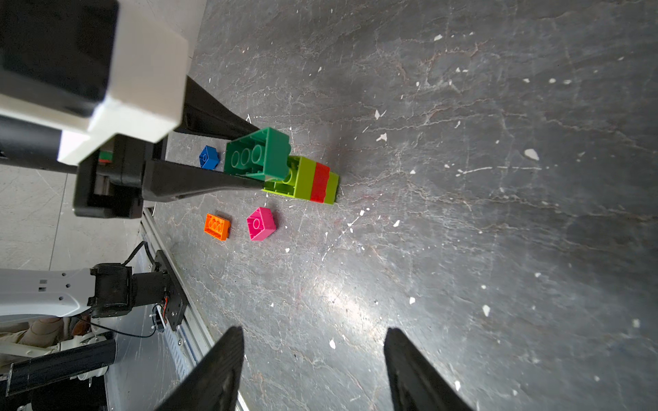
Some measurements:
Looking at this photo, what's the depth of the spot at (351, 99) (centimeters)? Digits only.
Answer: 25.9
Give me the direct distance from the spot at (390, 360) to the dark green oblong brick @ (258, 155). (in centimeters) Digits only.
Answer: 14.1
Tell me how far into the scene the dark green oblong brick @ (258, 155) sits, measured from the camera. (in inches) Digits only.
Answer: 6.7
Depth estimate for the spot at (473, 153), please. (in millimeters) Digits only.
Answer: 180
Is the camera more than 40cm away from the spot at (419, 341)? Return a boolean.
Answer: false
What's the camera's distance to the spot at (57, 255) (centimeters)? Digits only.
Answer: 61.0
